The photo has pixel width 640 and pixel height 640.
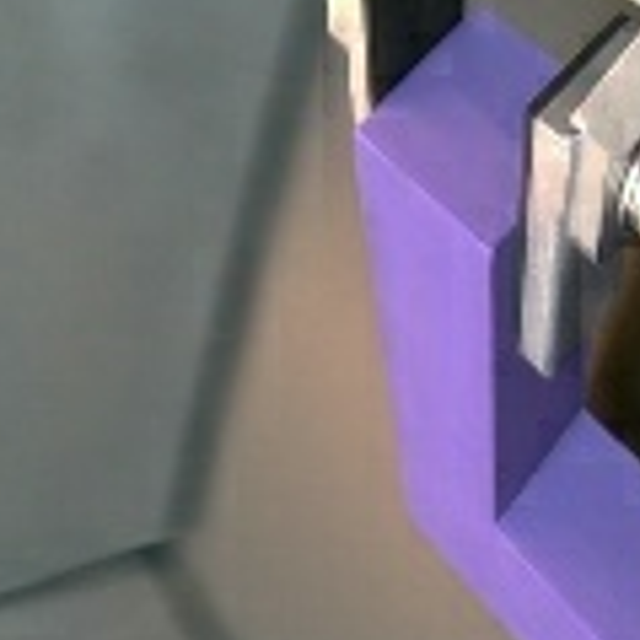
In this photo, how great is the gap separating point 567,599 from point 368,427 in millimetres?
146

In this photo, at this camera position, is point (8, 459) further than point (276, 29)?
Yes

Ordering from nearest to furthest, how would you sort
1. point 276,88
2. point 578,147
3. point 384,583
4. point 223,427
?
point 578,147, point 384,583, point 276,88, point 223,427

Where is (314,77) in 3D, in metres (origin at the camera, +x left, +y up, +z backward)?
(0.001, 0.066, -0.317)

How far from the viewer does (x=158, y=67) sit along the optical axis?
0.325 metres

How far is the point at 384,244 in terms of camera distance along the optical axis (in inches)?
5.72

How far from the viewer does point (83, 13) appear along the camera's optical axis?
32.3 cm

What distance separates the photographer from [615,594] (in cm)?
15.7

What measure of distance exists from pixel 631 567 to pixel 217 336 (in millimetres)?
231

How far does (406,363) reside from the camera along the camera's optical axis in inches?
6.40

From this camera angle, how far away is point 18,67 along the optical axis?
333mm

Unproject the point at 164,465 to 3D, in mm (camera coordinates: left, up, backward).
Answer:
(67, -48, -376)

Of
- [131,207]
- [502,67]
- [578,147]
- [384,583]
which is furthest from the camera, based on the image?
[131,207]

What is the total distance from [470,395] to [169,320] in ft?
0.740

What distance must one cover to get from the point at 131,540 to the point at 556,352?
0.296 meters

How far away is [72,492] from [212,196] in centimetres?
12.6

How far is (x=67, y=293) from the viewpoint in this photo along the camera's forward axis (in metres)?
0.358

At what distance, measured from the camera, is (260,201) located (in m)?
0.342

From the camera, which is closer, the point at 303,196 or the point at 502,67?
the point at 502,67

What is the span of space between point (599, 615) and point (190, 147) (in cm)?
22.3

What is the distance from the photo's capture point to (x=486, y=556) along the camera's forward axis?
0.588 ft

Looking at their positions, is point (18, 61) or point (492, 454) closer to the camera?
point (492, 454)

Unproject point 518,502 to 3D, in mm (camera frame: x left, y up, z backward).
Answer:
(-42, -29, -171)
